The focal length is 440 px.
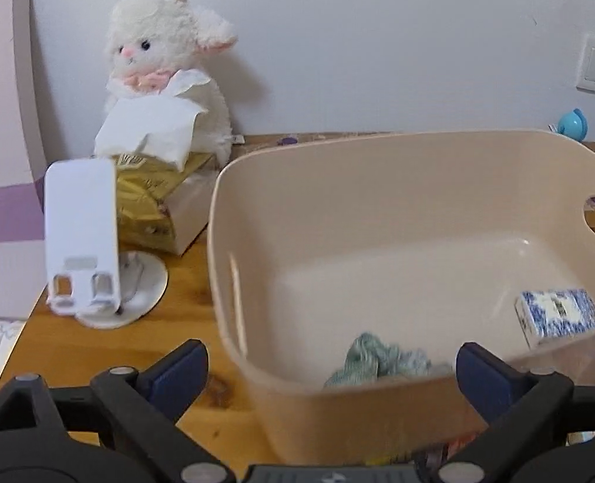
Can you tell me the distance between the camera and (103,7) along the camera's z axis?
0.48m

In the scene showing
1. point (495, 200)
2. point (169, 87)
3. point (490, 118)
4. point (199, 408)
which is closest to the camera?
point (199, 408)

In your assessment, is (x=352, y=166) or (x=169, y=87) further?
(x=169, y=87)

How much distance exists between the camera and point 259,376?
160 mm

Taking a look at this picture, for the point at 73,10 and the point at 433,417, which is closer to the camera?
the point at 433,417

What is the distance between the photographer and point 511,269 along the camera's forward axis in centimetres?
35.2

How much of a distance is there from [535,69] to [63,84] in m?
0.67

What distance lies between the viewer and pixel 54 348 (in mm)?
317

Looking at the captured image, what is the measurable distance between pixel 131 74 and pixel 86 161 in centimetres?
17.6

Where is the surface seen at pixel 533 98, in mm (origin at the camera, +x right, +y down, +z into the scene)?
(333, -207, 538)

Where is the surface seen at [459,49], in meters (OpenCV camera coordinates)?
(0.207, -0.254, 0.507)

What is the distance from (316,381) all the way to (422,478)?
0.23 meters

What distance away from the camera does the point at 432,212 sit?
0.35 meters

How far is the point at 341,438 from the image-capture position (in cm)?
18.0

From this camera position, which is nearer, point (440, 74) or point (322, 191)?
point (322, 191)

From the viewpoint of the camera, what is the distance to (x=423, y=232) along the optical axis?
36.5 cm

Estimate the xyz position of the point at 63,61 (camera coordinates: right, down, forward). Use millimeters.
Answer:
(-337, -252, 521)

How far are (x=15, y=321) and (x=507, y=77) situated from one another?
34.96 inches

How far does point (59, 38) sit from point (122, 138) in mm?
260

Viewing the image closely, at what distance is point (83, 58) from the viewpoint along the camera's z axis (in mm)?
521

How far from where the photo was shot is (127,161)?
1.308 ft

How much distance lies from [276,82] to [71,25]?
0.995ft

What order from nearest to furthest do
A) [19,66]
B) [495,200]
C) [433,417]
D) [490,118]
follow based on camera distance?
[433,417] → [495,200] → [19,66] → [490,118]
